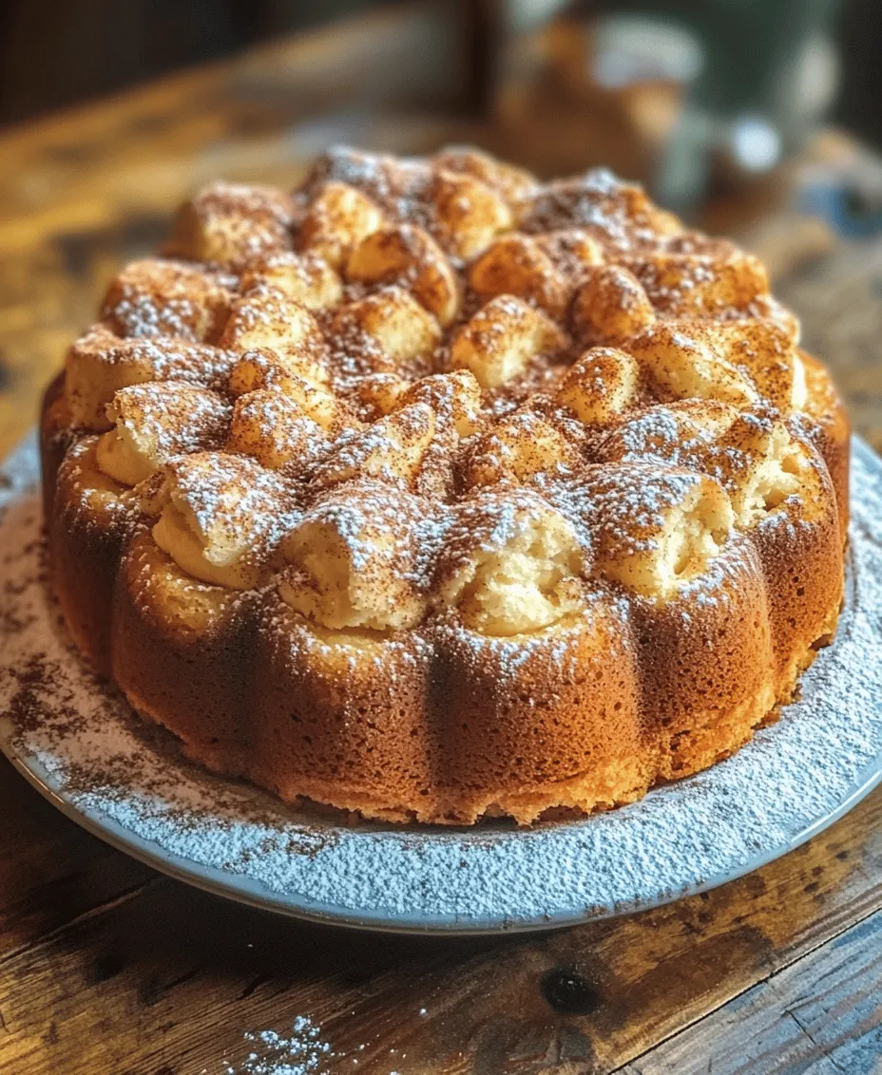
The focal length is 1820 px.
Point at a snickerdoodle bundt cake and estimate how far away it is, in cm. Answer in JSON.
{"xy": [447, 487], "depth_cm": 53.9}
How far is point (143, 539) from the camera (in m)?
0.541
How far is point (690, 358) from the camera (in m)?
0.561
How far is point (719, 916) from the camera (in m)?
0.531
